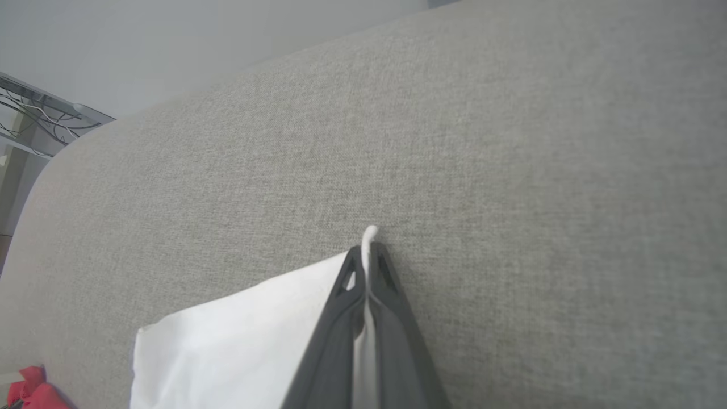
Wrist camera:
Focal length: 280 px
Depth-wise, which is further back, the spot at column 75, row 328 or the spot at column 484, row 175? Answer: The spot at column 75, row 328 sits farther back.
If I'm looking through this camera, how far away is the spot at column 242, row 317? Answer: About 4.3 inches.
Please report the distance between the lens and the spot at column 592, row 339. Answer: It's roughly 2.7 inches from the lens.
distance from camera to the spot at column 263, row 242? Answer: That's 4.7 inches.
how far the spot at column 75, row 328 from the spot at column 148, row 354 Answer: Roughly 4.3 inches in a straight line.
What depth would a depth sensor at the camera report for the spot at column 563, row 231? Answer: 3.0 inches from the camera.
From this vantage point, how far off is the spot at column 148, row 354? Answer: Maybe 5.1 inches.
